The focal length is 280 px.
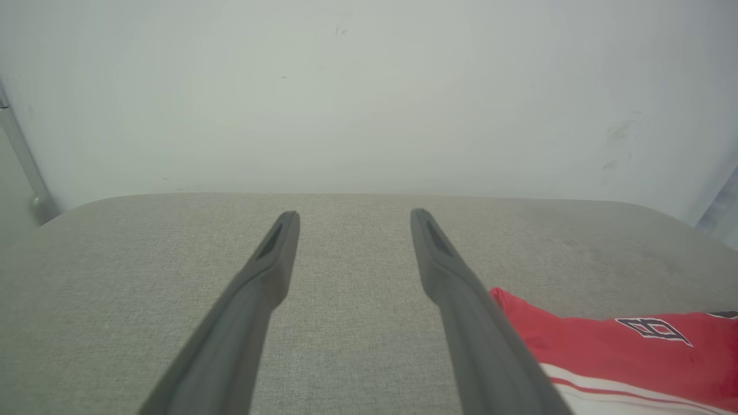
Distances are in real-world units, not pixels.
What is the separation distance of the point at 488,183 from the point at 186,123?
719mm

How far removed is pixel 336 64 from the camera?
561mm

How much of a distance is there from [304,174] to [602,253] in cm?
56.5

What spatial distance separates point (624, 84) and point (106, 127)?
3.847 ft

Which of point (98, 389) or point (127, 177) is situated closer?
point (98, 389)

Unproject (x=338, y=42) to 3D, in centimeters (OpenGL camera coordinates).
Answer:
(-5.9, 30.1, -54.3)

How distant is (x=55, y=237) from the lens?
1.059 feet

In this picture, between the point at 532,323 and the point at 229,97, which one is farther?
the point at 229,97

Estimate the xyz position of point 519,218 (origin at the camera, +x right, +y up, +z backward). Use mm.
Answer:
(239, -33, -446)

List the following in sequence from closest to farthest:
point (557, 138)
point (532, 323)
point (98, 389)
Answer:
1. point (98, 389)
2. point (532, 323)
3. point (557, 138)

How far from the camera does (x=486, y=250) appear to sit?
354 mm

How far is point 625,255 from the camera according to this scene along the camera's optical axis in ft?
1.236

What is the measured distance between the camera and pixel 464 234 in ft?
1.266

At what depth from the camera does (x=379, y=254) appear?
32.9 centimetres

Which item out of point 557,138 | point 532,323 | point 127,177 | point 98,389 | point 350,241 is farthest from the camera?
point 557,138

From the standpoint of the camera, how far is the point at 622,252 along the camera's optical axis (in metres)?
0.381

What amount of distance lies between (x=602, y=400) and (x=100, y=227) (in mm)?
543

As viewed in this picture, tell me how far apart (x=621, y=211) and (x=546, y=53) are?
36.1 cm

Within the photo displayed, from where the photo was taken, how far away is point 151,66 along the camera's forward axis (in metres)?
0.524

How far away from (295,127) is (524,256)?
49.2 cm

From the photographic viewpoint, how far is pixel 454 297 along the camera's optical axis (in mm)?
70

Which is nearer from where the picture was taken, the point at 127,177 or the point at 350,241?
the point at 350,241

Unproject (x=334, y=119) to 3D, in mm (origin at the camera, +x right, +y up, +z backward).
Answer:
(-73, 169, -611)
